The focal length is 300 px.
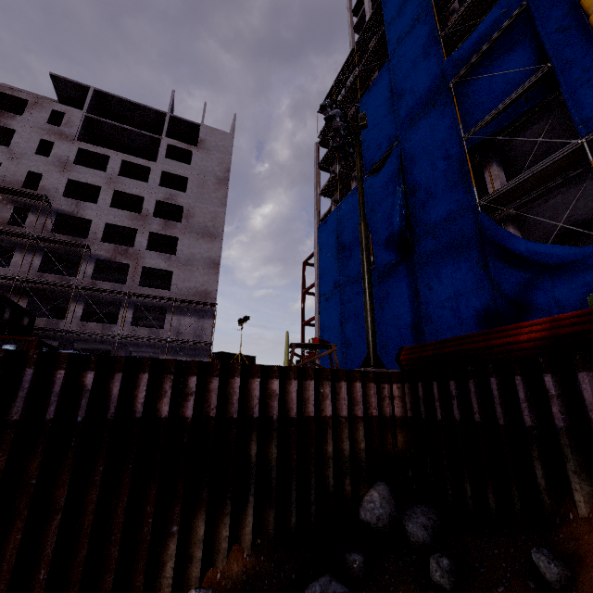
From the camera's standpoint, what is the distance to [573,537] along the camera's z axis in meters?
4.44

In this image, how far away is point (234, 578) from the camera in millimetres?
5789

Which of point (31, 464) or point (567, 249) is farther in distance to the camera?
point (567, 249)

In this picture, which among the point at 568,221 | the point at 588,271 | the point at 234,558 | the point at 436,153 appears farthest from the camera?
the point at 436,153

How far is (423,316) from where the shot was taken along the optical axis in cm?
1592

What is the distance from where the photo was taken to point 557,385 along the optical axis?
5152 mm

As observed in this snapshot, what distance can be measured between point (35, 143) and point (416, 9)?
35518 mm

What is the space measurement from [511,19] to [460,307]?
44.2 ft

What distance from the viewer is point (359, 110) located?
88.4ft

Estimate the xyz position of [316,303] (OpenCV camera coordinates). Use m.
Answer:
(2.17, 0.76, 32.31)

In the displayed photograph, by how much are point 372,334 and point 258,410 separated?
4.78 m

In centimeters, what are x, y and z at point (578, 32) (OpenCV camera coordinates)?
(1051, -982, 1105)

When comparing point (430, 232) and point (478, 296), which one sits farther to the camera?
point (430, 232)

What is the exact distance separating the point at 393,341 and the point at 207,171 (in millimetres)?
30600

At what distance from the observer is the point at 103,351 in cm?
3316

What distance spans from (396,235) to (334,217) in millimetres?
10046

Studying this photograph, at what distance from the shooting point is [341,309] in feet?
78.4

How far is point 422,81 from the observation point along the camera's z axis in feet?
61.4

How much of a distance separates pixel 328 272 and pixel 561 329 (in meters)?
21.8

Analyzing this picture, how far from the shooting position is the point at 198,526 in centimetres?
598

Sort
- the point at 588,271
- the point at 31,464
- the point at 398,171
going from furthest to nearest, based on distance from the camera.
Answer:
the point at 398,171, the point at 588,271, the point at 31,464

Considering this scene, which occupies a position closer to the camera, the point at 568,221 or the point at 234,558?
the point at 234,558

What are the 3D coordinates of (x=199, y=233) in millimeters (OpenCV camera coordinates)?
(-10899, -7144, 33375)
